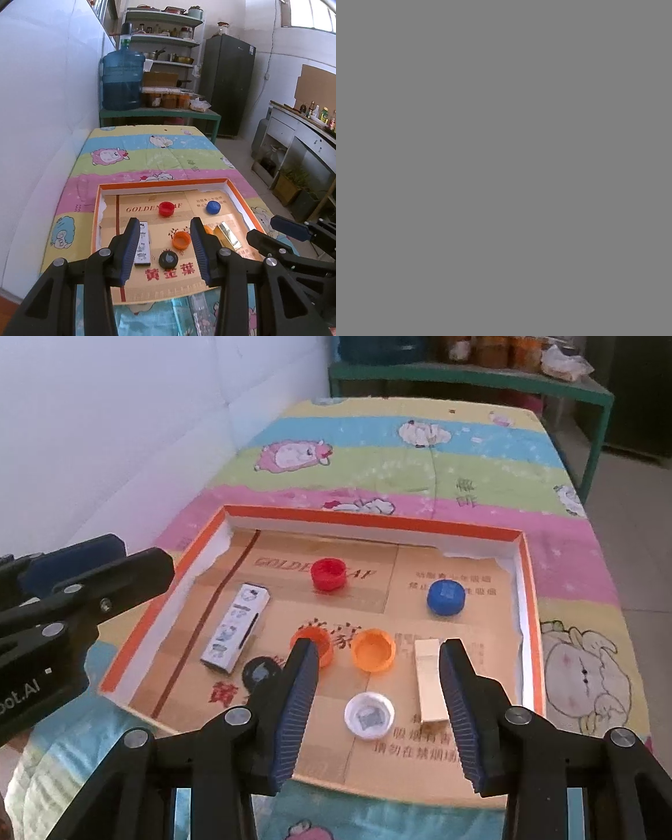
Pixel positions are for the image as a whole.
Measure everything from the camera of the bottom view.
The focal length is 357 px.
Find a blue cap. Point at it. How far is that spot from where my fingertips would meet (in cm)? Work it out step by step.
Where the fingertips would meet: at (384, 654), depth ≈ 12.9 cm
Blue cap: at (446, 596), depth ≈ 26.9 cm
Forward = object depth - fingertip depth = 26.9 - 12.9 = 14.0 cm
Right of the fingertips ≈ 4.9 cm
Down from the fingertips ≈ -0.5 cm
Total distance = √(forward² + right² + down²) = √(14.0² + 4.9² + (-0.5)²) = 14.8 cm
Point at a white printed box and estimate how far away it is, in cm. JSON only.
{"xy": [235, 628], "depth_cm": 25.3}
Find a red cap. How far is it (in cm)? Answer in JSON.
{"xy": [329, 573], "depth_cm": 30.7}
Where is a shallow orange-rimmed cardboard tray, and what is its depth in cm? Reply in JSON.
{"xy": [521, 564], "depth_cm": 28.6}
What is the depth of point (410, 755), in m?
0.196
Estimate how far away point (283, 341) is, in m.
0.617
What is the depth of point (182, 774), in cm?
6.2
